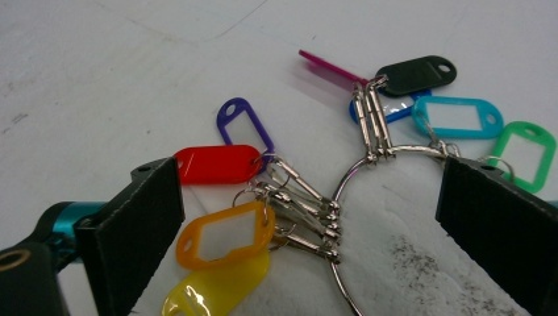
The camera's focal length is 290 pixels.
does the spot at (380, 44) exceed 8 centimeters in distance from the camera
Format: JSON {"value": true}
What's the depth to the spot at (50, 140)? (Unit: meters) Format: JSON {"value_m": 0.158}
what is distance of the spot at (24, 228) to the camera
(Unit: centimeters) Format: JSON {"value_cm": 13.2}
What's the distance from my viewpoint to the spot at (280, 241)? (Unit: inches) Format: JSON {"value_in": 4.6}
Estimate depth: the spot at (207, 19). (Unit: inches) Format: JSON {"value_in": 8.2}
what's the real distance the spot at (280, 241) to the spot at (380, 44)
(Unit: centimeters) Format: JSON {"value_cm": 14.0}
